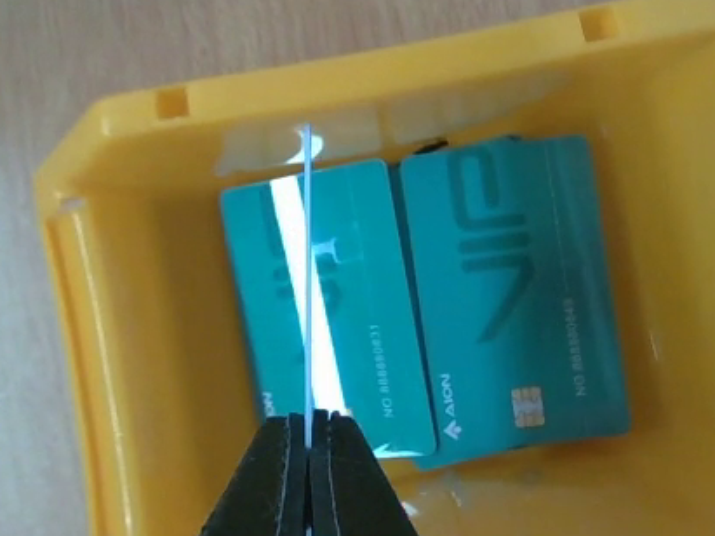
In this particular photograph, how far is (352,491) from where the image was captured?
7.2 centimetres

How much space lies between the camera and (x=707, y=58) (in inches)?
5.76

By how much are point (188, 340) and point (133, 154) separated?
0.079m

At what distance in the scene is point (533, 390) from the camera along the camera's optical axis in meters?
0.201

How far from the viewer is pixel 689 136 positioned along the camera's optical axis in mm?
162

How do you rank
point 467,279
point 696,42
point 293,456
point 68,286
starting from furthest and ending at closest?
point 467,279
point 68,286
point 696,42
point 293,456

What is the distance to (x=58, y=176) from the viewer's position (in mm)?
165

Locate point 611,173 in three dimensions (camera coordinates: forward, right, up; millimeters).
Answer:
(204, 74, 28)

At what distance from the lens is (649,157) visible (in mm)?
185

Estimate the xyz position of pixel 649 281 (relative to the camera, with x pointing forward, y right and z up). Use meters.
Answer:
(0.200, 0.082, -0.003)

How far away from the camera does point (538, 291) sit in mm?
200

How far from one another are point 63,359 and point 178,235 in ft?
0.182

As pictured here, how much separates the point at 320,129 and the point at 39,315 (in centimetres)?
12.2

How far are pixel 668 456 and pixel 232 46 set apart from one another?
17.6 centimetres

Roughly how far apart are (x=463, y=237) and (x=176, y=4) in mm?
120

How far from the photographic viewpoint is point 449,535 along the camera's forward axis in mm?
170

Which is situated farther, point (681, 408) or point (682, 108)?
point (681, 408)

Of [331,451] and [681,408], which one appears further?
[681,408]

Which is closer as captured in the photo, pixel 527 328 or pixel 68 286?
pixel 68 286

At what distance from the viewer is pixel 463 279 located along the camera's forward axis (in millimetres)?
200

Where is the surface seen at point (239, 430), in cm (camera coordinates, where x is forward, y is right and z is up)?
(21.6, -3.7, -5.0)

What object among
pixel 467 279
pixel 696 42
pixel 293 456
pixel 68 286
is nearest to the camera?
pixel 293 456

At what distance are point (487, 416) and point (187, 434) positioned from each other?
0.087 meters
